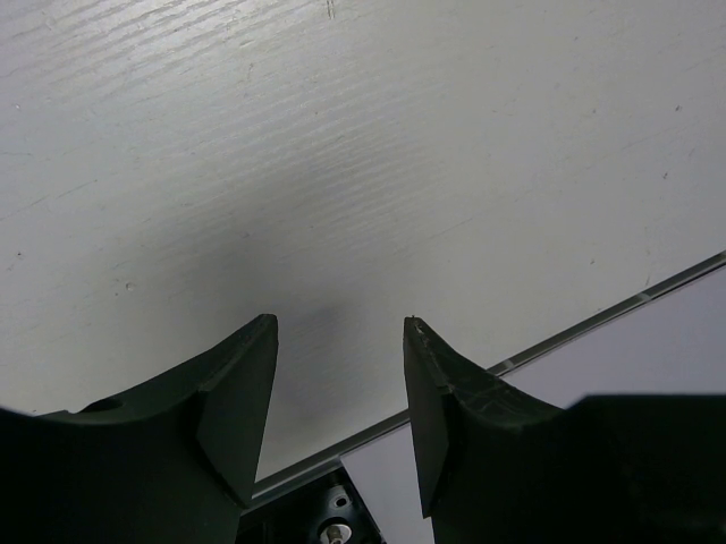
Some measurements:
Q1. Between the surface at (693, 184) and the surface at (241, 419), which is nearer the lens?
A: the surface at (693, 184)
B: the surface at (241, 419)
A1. B

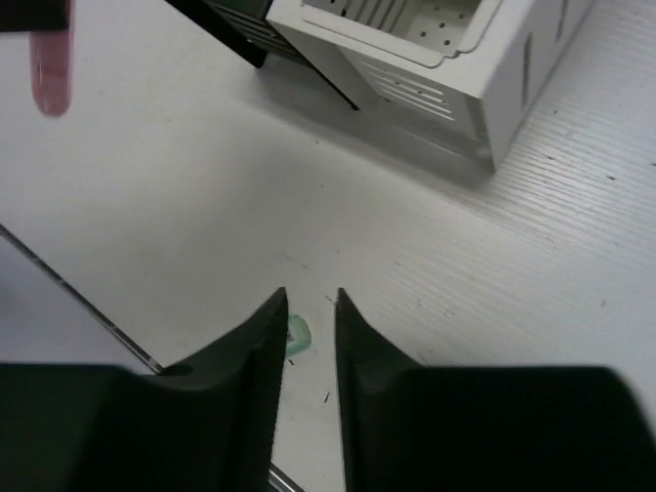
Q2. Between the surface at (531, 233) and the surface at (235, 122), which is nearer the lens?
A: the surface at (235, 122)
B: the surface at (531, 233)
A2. B

